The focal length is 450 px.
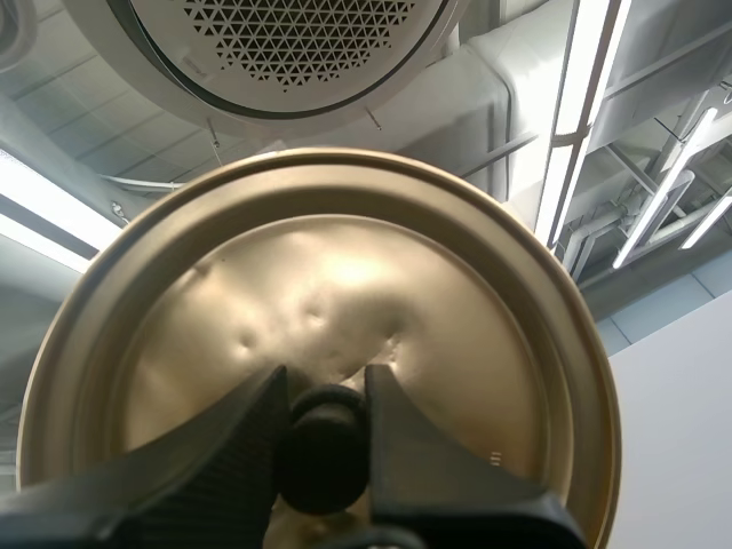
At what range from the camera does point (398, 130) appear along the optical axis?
1713mm

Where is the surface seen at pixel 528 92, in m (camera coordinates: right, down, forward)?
(0.614, -0.719, 1.753)

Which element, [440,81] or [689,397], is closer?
[689,397]

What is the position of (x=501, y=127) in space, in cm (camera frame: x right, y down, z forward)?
(53.1, -60.9, 185.1)

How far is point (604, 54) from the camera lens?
1.327m

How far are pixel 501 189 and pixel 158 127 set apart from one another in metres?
1.567

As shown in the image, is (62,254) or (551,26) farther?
(551,26)

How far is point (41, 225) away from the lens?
1320 millimetres

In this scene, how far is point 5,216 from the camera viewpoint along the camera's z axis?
48.75 inches

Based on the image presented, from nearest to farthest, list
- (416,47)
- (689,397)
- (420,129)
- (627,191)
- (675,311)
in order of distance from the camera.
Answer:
(416,47)
(689,397)
(420,129)
(627,191)
(675,311)

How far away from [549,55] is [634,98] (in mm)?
621

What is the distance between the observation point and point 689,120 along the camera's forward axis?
250.4 centimetres

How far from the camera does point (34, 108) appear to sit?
161.3cm

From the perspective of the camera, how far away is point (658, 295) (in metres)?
4.602

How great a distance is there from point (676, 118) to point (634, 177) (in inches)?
24.65

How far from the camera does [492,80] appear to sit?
5.671 ft

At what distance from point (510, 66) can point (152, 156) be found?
1.549m

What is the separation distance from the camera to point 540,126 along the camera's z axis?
6.331 ft

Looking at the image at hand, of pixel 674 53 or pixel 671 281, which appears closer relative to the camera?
pixel 674 53

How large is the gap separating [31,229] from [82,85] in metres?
0.653

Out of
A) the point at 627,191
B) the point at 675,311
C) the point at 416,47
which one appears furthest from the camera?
the point at 675,311

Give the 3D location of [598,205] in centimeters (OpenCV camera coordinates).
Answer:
(178.8, -54.2, 352.2)

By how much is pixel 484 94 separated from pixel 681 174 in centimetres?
199.9
